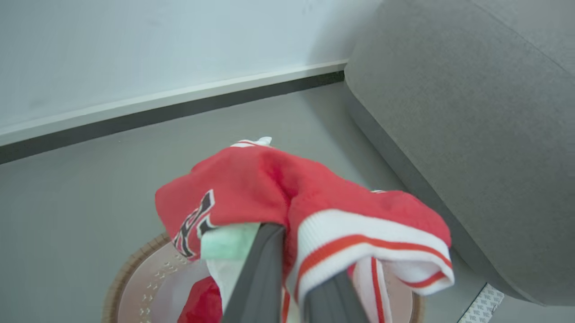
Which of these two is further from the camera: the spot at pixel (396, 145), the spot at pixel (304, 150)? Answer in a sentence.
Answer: Comparing the spot at pixel (396, 145) with the spot at pixel (304, 150), the object at greater depth is the spot at pixel (304, 150).
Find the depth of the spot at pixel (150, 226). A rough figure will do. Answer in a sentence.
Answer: As far as I can tell, the spot at pixel (150, 226) is 0.36 m from the camera.
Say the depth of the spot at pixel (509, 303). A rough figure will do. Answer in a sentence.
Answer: Seen from the camera, the spot at pixel (509, 303) lies at a depth of 0.42 m.
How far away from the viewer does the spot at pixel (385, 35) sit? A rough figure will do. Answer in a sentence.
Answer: The scene depth at the spot at pixel (385, 35) is 0.36 m.
